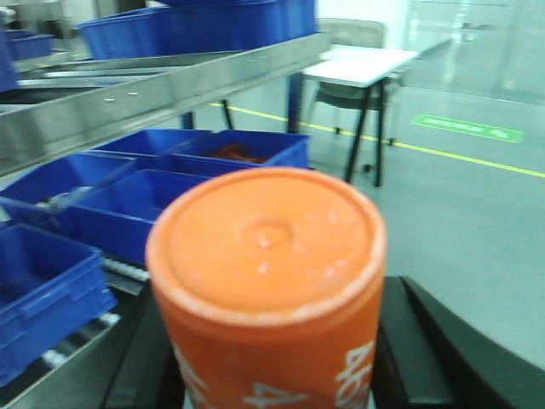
The steel shelf rail at column 171, row 89 is how far from the camera, in mm? No need to be exact. Spell it out. Answer: nine hundred forty-four millimetres
Pixel column 532, row 283 is how far from the camera, in mm? No need to be exact. Spell it out. Answer: one thousand six hundred ten millimetres
Pixel column 498, row 370 is how far from the camera, in mm? No need to be exact. Spell it out. Answer: seventy millimetres
The orange capacitor at column 266, row 247 is how far from the camera, in mm? No need to be exact. Spell it out. Answer: eighty-one millimetres
Pixel column 536, row 221 is how far from the camera, in mm? No need to be exact. Spell it out. Answer: one thousand nine hundred eighty-four millimetres
Pixel column 231, row 306 is how far from the camera, in mm? No need to be exact. Spell it out. Answer: seventy-one millimetres
I need to know if pixel column 375, row 343 is closer than 200 millimetres to the camera. Yes or no? Answer: yes
